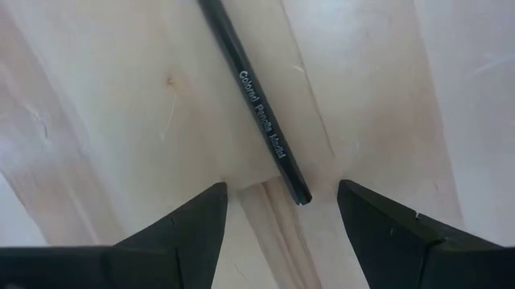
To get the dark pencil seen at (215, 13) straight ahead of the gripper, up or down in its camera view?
The answer is up.
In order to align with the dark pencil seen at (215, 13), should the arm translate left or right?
left
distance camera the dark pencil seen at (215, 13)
88 millimetres or so.
